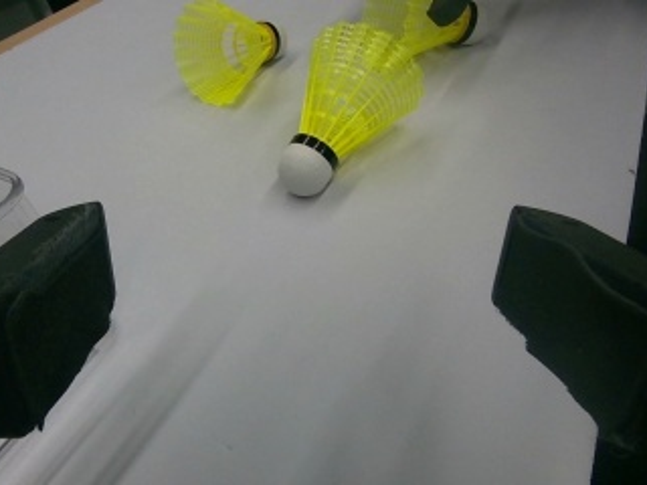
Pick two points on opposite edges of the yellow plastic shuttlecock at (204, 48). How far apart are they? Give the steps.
Physical size ≈ 5.6 cm
Edge pixels: (174, 36), (255, 70)
Size in pixels = √((255 − 174)² + (70 − 36)²) = 88 px
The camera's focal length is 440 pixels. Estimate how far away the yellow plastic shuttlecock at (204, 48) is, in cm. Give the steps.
Depth = focal length × physical size ÷ size in pixels = 440 × 5.6 ÷ 88 = 28.0 cm
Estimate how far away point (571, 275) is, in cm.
7.1
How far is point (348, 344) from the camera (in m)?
0.165
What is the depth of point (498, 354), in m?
0.154
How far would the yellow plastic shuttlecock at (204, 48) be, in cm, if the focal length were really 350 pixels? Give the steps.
Depth = focal length × physical size ÷ size in pixels = 350 × 5.6 ÷ 88 = 22.3 cm
